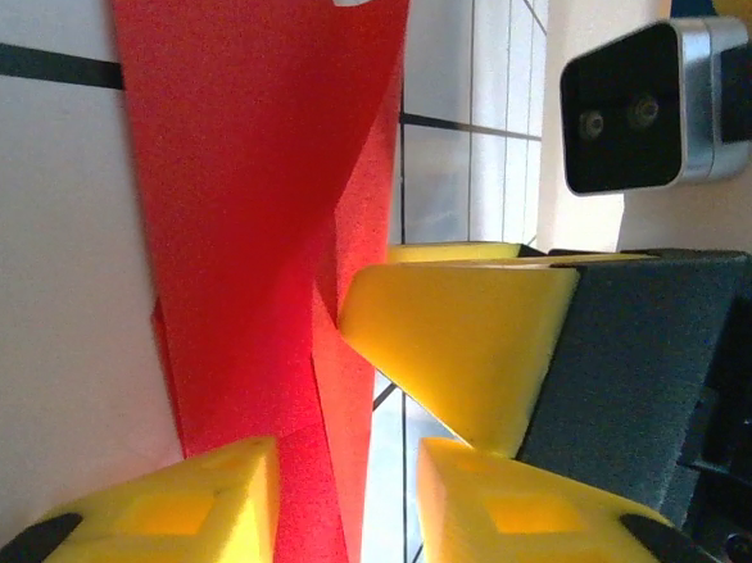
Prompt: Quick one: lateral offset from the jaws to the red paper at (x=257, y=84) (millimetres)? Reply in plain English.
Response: 19 mm left to line up with the red paper at (x=257, y=84).

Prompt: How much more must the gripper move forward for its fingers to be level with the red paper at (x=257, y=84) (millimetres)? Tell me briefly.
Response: Around 46 mm to go.

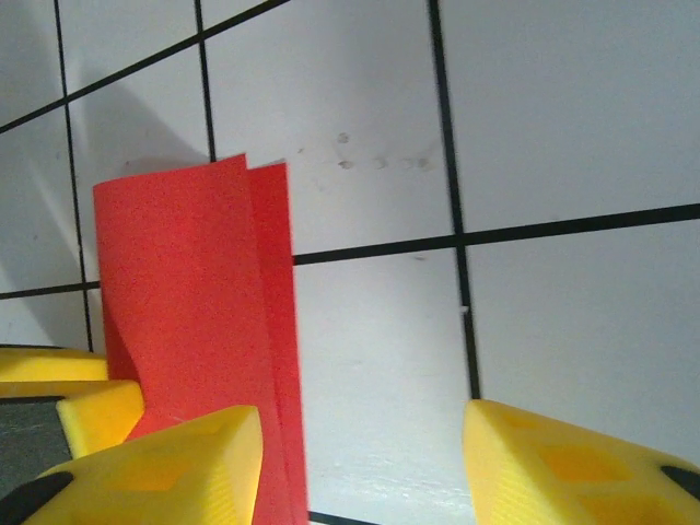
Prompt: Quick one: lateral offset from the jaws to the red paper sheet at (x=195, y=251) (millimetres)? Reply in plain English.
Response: 70 mm left to line up with the red paper sheet at (x=195, y=251).

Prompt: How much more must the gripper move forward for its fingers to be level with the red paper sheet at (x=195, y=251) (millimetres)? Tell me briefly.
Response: Around 105 mm to go.

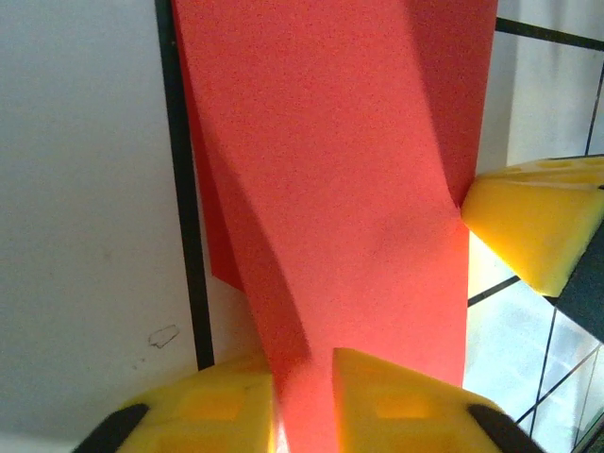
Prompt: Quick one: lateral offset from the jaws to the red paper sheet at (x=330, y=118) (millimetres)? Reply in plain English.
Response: 6 mm right to line up with the red paper sheet.

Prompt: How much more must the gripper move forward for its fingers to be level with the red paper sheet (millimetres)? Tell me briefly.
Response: Around 21 mm to go.

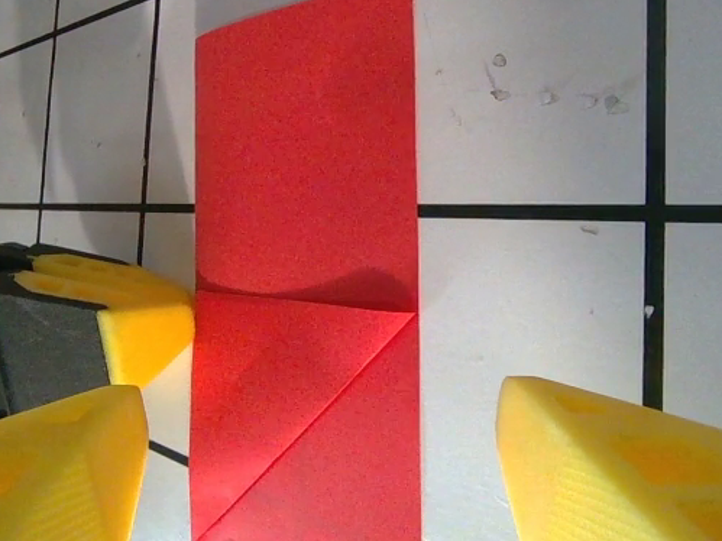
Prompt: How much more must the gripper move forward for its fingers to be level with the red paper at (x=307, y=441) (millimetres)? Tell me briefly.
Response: Around 64 mm to go.

